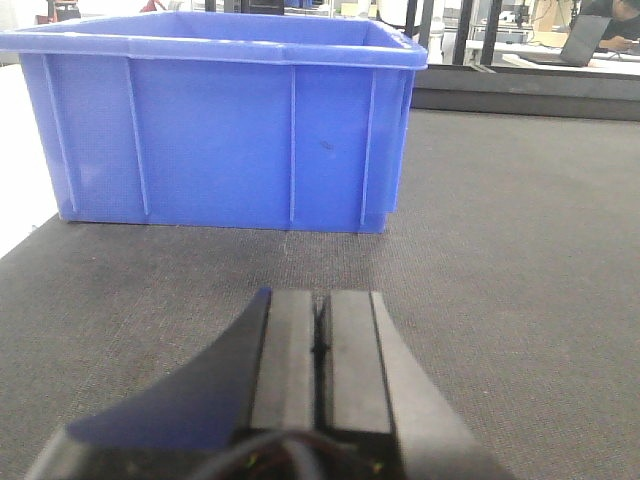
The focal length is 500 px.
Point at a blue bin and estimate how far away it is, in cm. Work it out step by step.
Position in the image: (221, 131)
Edges: (34, 112), (407, 127)
Apparent size = sqrt((407 - 34)^2 + (127 - 112)^2) = 373 px
Actual size: about 31.8 cm
Distance = focal length * actual size / apparent size = 500 * 31.8 / 373 = 42.6 cm
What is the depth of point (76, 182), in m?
0.45
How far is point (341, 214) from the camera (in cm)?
46.9
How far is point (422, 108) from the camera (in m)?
1.03
